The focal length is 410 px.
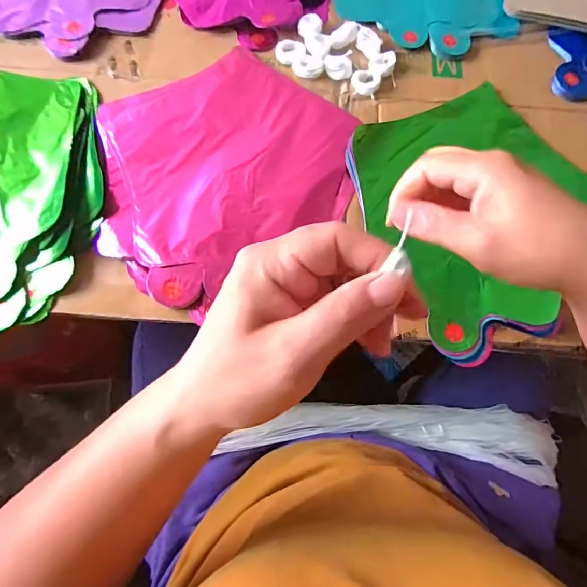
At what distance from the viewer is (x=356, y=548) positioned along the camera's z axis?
23.6 cm

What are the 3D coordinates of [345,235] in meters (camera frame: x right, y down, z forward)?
(0.023, -0.026, 0.173)

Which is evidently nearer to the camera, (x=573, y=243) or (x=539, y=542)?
(x=573, y=243)

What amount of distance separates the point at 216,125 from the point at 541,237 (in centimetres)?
32.0

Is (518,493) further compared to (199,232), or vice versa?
(518,493)

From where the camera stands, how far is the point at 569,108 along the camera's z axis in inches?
15.59

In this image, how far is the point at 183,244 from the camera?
14.34 inches

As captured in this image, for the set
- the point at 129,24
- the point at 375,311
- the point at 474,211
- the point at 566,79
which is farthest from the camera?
the point at 129,24

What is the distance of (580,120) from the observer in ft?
1.287

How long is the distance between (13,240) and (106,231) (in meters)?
0.074

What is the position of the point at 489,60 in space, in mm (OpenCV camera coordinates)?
(220, -262, 421)

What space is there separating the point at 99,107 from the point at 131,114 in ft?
0.126

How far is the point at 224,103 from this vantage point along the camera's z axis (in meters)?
0.406

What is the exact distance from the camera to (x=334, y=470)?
15.10 inches

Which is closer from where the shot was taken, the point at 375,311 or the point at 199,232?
the point at 375,311

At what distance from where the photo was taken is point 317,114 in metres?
0.402

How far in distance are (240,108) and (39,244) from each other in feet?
0.734

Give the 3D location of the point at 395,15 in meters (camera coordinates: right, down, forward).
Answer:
(0.116, -0.317, 0.428)

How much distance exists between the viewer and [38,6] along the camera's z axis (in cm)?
45.5

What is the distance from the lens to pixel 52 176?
39.0 centimetres

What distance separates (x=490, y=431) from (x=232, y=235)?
0.398 meters

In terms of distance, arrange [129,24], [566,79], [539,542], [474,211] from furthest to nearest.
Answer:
1. [539,542]
2. [129,24]
3. [566,79]
4. [474,211]

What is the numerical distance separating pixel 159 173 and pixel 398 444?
0.394m
